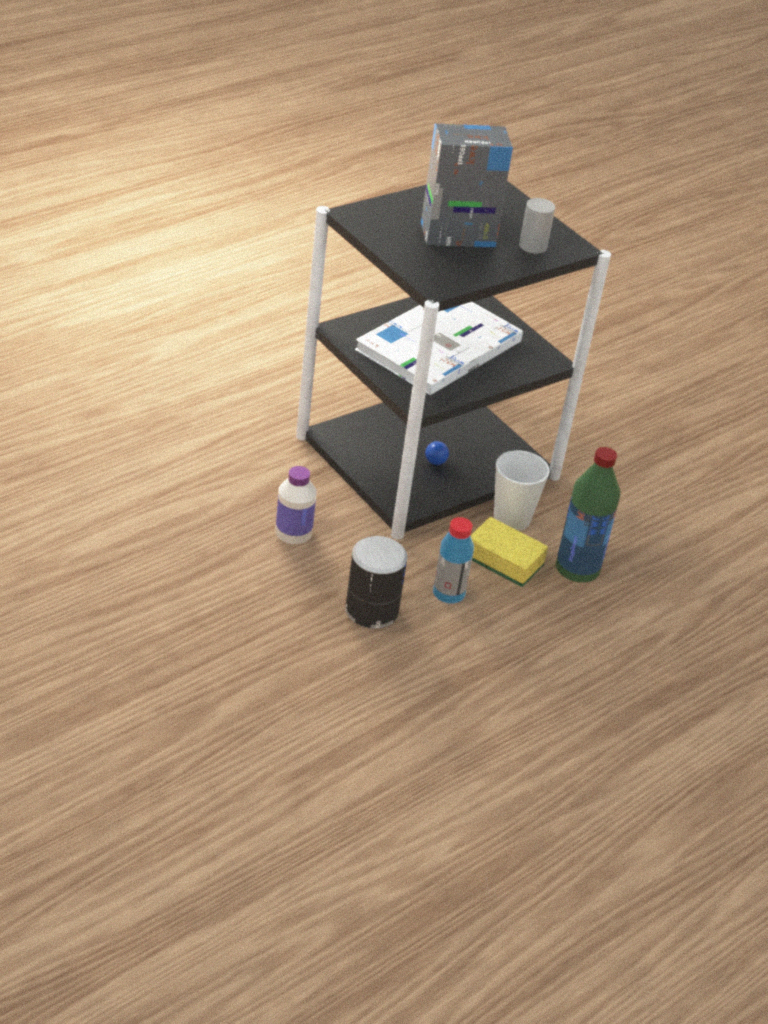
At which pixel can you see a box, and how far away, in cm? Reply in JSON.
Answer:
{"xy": [466, 185], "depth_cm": 213.8}

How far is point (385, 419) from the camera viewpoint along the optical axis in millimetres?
2522

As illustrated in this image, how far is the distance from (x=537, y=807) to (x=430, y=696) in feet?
0.708

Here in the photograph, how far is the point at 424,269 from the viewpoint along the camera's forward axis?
7.032ft

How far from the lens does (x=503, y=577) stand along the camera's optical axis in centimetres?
229.1

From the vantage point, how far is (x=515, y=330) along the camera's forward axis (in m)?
2.371

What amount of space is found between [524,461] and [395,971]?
851 millimetres

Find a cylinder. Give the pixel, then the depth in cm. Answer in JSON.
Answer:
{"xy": [537, 225], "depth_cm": 217.8}

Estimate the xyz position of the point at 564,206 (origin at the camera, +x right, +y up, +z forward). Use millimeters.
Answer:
(353, 597, 3139)

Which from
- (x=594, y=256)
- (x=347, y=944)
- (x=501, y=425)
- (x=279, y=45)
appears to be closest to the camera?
(x=347, y=944)

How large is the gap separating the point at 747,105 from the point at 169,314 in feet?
5.146

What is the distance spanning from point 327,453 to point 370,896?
2.618ft

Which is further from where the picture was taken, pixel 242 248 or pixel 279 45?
pixel 279 45

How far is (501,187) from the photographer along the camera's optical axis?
214.6 cm

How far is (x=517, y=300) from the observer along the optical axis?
2.859 meters

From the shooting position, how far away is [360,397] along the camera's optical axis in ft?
8.486

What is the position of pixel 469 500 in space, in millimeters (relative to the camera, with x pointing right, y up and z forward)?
(127, 17, 2391)

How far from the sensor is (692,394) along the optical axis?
8.838 ft

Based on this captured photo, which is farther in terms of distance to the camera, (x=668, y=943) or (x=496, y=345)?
(x=496, y=345)
